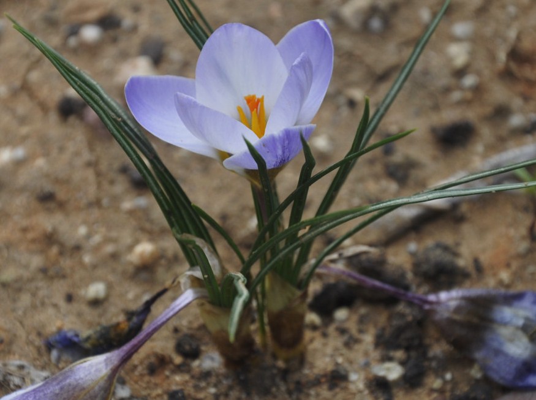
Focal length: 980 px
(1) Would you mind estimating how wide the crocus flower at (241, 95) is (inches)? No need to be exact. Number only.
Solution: 2
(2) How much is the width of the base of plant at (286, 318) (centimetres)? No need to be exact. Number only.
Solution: 1
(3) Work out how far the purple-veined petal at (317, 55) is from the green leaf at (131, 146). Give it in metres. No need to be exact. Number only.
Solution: 0.05
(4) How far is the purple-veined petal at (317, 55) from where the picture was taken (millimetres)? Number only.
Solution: 219
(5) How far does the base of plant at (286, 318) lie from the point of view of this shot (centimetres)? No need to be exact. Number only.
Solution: 26
